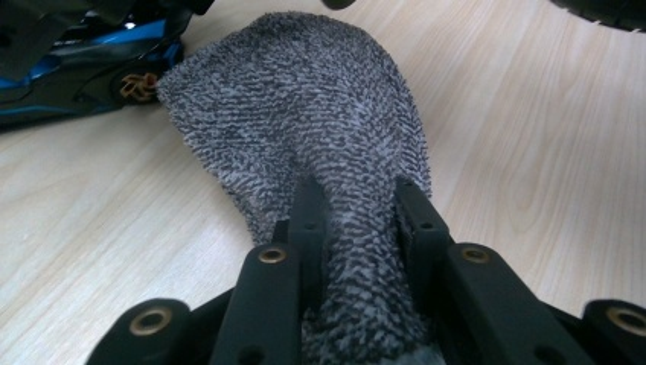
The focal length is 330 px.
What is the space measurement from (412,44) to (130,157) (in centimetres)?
17.0

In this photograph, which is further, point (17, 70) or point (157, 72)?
point (157, 72)

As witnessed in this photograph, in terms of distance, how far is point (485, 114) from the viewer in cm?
19.4

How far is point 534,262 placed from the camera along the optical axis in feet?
0.514

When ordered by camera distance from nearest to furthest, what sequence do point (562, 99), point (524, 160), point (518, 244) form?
point (518, 244) < point (524, 160) < point (562, 99)

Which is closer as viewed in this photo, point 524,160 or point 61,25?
point 61,25

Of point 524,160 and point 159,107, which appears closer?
point 159,107

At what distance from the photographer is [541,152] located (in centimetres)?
19.1

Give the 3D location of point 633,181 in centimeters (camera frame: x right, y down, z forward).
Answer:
(18.7, -0.1, 19.9)

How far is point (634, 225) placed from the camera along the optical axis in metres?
0.183

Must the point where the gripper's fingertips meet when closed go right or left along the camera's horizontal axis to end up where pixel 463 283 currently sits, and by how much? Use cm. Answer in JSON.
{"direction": "right", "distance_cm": 1.7}

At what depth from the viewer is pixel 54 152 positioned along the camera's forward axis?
12.8 centimetres

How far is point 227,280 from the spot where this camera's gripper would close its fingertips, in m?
0.054

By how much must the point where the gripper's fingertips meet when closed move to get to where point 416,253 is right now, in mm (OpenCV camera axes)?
(11, 8, -42)

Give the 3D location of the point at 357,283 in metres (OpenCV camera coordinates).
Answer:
(0.007, 0.022, 0.072)

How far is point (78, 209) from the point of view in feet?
0.399

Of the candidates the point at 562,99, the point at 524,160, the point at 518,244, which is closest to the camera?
the point at 518,244

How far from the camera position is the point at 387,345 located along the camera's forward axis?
67 millimetres

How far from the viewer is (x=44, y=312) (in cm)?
10.6

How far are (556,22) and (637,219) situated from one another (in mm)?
168

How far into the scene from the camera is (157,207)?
128 millimetres

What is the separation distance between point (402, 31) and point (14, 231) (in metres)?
0.218

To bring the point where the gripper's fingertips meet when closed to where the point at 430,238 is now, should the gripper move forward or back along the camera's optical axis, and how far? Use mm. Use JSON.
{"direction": "back", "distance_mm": 43}

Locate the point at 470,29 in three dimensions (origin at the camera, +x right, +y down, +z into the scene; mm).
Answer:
(102, -107, 229)

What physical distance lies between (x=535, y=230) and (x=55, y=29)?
21.3 cm
